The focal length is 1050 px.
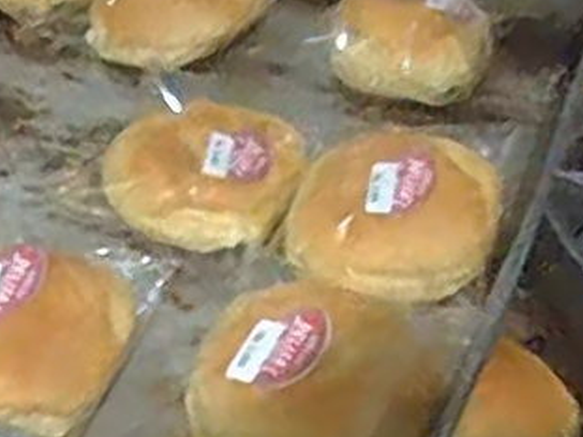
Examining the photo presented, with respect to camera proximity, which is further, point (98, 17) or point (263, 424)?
point (98, 17)

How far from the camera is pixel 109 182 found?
483mm

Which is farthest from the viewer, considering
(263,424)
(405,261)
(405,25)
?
(405,25)

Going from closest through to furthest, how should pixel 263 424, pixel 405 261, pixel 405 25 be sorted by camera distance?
1. pixel 263 424
2. pixel 405 261
3. pixel 405 25

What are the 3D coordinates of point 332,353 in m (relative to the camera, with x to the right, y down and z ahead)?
(0.015, 0.050, 0.391)

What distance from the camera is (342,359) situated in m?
0.391

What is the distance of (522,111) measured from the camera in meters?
0.572

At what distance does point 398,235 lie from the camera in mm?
452

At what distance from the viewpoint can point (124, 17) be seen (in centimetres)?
58.1

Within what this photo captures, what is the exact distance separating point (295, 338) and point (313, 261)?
3.01 inches

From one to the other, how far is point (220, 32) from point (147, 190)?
0.489 feet

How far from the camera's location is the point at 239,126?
502 mm

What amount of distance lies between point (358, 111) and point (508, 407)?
0.191 meters

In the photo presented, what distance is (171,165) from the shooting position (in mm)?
471

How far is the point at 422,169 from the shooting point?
465 millimetres

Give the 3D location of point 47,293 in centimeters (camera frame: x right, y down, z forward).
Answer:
(-9.8, 3.0, 41.3)

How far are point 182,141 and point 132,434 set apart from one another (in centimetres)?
13.5

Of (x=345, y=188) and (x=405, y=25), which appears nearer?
(x=345, y=188)

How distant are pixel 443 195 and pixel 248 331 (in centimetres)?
11.7

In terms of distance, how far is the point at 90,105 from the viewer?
58.9 centimetres

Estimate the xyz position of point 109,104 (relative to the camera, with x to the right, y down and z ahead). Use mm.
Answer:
(-103, -65, 588)

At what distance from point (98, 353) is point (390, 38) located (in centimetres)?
23.7

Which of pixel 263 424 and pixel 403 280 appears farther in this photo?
pixel 403 280
